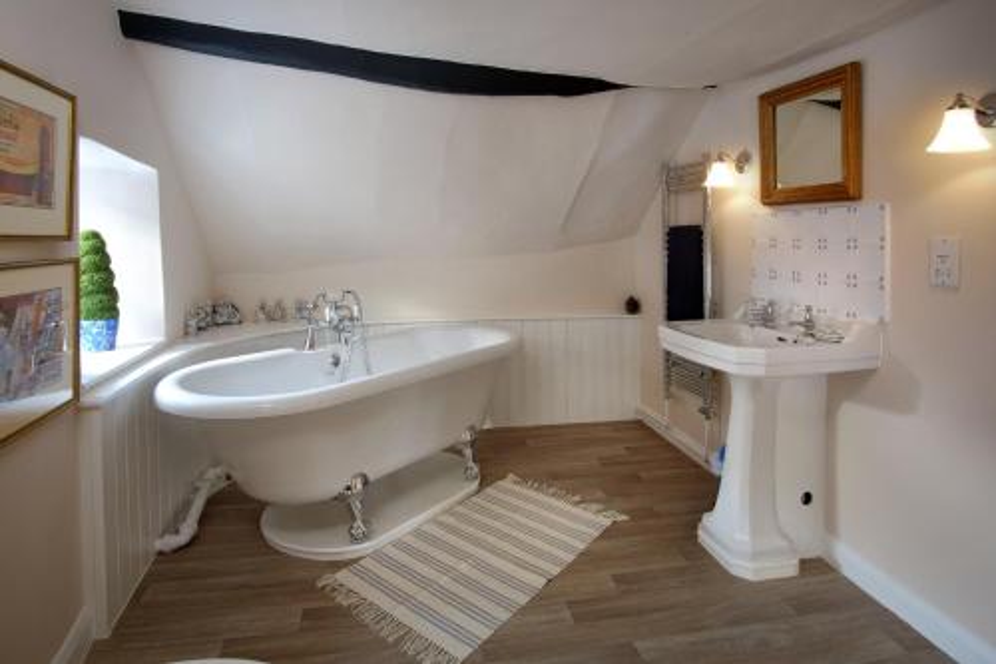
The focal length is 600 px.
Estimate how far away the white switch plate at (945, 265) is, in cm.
179.2
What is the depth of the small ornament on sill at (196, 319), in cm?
303.3
